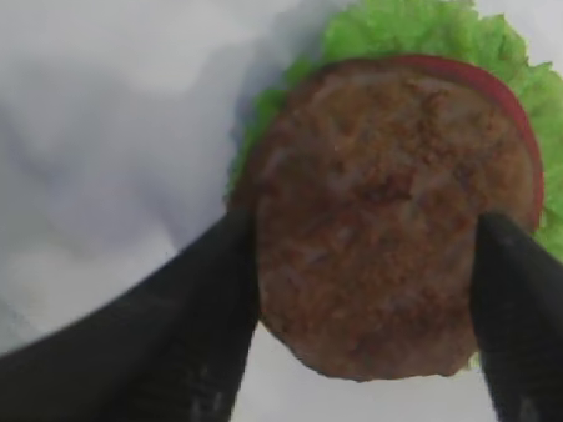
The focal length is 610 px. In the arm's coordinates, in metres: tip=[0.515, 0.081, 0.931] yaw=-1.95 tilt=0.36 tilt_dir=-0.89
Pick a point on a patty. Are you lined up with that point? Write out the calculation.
Patty: at (398, 229)
Spot straight below the gripper: (345, 259)
Gap right in the image ≈ 0.014 m
Gap up in the image ≈ 0.006 m
Image right, in the arm's axes = (cos(yaw), sin(yaw)) = (cos(-1.95), sin(-1.95)) = (-0.370, -0.929)
Image up, in the arm's axes = (-sin(yaw), cos(yaw)) = (0.929, -0.370)
Move = gap right × image right + gap up × image up = 0.014 × (-0.370, -0.929) + 0.006 × (0.929, -0.370) = (0.000, -0.015) m
Target = tip + move = (0.515, 0.081) + (0.000, -0.015) = (0.515, 0.066) m
Distance to move = √(0.000² + (-0.015)²) = 0.015 m
Lined up (within 0.02 m)? 0.015 < 0.02, so yes
